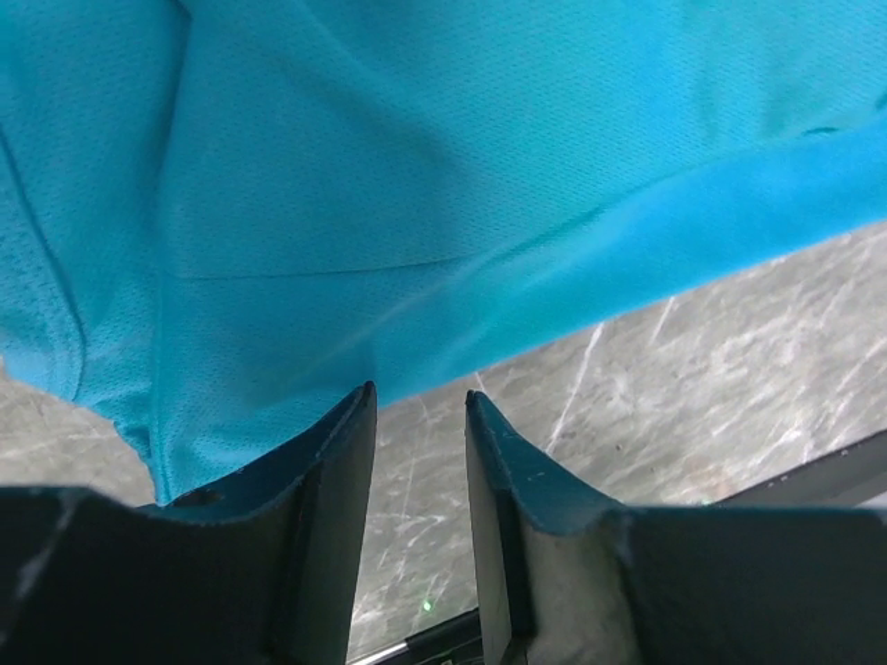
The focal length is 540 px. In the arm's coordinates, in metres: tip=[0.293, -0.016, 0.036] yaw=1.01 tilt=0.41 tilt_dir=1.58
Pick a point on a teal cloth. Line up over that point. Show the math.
Teal cloth: pixel (275, 204)
Where the gripper would land: (402, 360)
Offset right in the picture ≈ -0.027 m
Offset up in the picture ≈ 0.056 m
Picture right, in the arm's axes = (cos(yaw), sin(yaw)) = (cos(1.01), sin(1.01)) = (0.532, 0.847)
Picture up, in the arm's axes = (-sin(yaw), cos(yaw)) = (-0.847, 0.532)
Move = offset right · picture right + offset up · picture up = -0.027 · (0.532, 0.847) + 0.056 · (-0.847, 0.532) = (-0.062, 0.007) m
Target = tip + move = (0.293, -0.016) + (-0.062, 0.007) = (0.231, -0.009) m
Length of the move = √((-0.062)² + 0.007²) = 0.062 m
Lined up already (within 0.02 m)? 0.062 ≥ 0.02, so no
